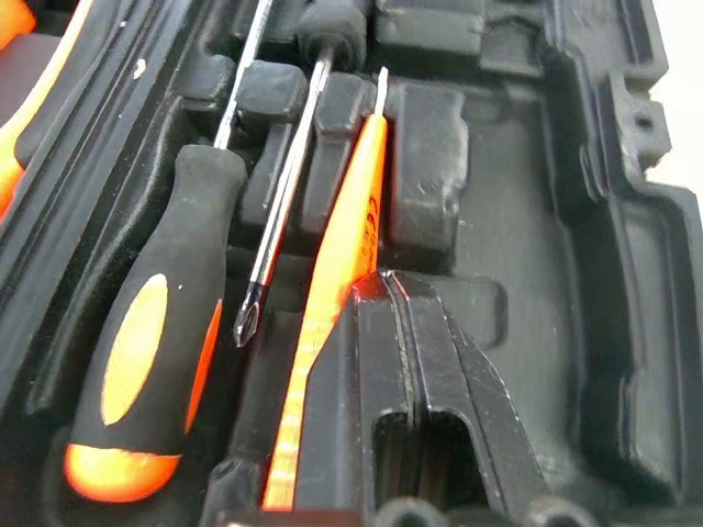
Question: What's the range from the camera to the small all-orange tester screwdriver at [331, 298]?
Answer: 11.0 cm or so.

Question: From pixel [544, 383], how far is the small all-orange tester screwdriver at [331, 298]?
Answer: 5.8 cm or so.

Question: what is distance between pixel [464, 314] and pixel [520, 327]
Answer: Estimated: 1.5 cm.

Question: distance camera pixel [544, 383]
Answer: Around 10.9 cm.

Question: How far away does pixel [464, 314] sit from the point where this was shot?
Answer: 11.6 cm or so.

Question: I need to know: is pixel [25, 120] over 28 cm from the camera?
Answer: no

